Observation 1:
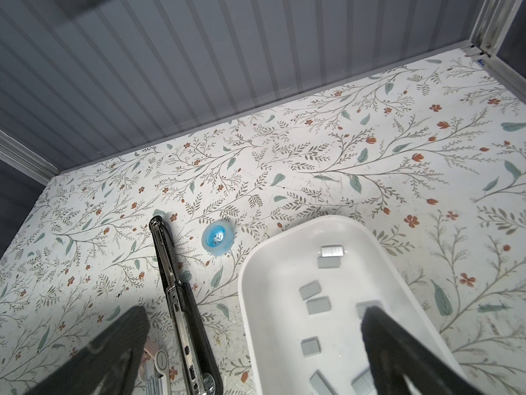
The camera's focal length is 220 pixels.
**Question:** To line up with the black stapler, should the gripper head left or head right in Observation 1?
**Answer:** Left

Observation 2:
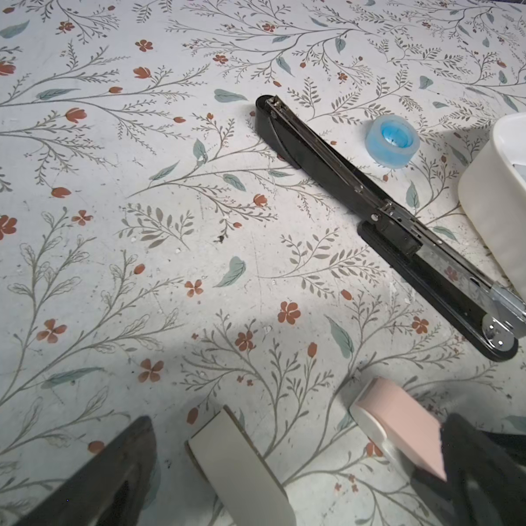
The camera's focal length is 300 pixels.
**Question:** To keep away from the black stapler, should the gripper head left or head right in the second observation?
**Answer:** Left

